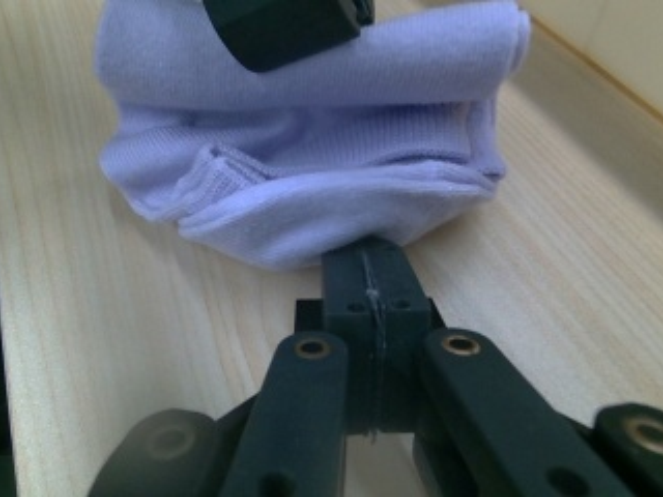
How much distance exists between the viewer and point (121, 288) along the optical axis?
121 millimetres

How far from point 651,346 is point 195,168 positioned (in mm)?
112

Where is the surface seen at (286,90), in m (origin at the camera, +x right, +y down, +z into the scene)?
(-0.009, -0.030, 0.086)

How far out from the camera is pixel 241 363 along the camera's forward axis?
0.358ft

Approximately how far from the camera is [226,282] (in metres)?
0.12

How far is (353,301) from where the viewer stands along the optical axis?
2.81 inches

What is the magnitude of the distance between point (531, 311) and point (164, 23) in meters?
0.10

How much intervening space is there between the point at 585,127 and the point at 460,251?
0.06 metres

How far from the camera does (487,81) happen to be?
0.09 m

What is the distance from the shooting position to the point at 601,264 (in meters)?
0.12

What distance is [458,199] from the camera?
96mm

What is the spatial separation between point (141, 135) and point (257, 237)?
3.9cm

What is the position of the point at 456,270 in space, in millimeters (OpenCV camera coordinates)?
(32, 6, 118)

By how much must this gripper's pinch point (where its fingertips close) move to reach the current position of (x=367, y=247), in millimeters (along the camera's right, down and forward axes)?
(2, -7, -23)

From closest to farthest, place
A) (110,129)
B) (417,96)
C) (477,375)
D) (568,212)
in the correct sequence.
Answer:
(477,375), (417,96), (568,212), (110,129)

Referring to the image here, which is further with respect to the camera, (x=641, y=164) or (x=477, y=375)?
(x=641, y=164)

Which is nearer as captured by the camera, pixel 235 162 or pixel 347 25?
pixel 347 25

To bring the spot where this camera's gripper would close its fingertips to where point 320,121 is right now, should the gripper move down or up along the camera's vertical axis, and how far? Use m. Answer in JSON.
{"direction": "up", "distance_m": 0.033}

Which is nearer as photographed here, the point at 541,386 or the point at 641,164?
the point at 541,386

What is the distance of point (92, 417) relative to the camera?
105mm

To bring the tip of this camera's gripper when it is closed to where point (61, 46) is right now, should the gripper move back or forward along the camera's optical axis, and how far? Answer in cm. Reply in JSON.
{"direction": "forward", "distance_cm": 6.6}

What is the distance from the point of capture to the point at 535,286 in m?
0.11

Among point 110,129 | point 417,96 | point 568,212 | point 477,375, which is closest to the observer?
point 477,375

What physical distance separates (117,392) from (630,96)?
16.9cm

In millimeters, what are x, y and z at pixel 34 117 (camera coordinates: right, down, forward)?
(-107, -48, 158)

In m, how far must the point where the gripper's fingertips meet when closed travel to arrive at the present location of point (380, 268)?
0.03

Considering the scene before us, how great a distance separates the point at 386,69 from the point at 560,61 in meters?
0.10
